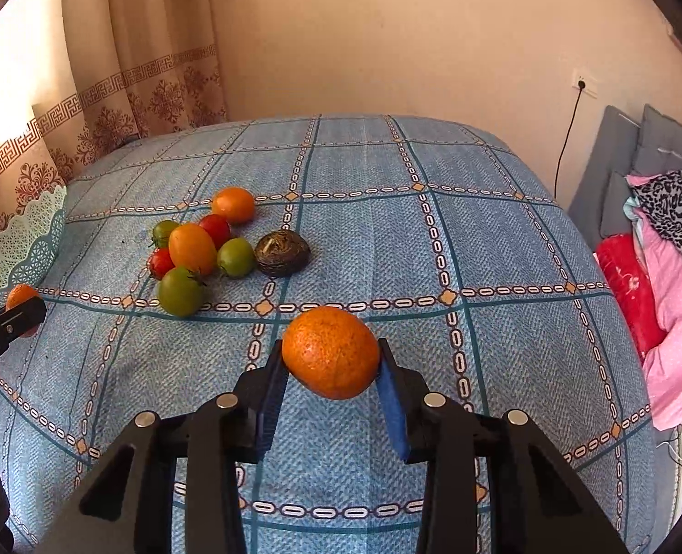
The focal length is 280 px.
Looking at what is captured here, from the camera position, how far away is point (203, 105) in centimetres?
85.9

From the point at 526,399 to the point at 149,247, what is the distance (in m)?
0.332

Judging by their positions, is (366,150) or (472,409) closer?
(472,409)

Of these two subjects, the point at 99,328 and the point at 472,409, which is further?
the point at 99,328

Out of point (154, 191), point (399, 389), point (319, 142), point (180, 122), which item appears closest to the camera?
point (399, 389)

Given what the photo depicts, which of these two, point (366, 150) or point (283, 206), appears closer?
point (283, 206)

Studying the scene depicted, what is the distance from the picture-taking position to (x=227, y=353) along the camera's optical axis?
0.165m

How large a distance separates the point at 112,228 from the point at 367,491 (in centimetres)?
35.1

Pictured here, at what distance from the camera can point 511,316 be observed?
17.0 cm

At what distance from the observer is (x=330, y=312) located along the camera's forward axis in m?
0.106

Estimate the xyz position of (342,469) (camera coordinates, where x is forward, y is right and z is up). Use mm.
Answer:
(122, 2, -100)

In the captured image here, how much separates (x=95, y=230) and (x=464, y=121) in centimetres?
118.5

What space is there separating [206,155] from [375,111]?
2.705 ft

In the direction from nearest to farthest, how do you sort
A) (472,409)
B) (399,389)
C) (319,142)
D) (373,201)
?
(399,389)
(472,409)
(373,201)
(319,142)

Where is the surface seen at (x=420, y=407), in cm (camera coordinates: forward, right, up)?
(7.4, 2.3, -3.8)

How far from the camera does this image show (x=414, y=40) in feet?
2.331

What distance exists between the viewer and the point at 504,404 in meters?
0.133

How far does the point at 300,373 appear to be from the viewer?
0.312 feet

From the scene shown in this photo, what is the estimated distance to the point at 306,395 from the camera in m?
0.150

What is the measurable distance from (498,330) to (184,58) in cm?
115.5

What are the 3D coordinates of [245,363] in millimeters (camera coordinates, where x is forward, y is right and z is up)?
(162, -59, -54)

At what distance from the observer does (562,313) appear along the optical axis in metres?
0.169

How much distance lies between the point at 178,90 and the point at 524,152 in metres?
1.326
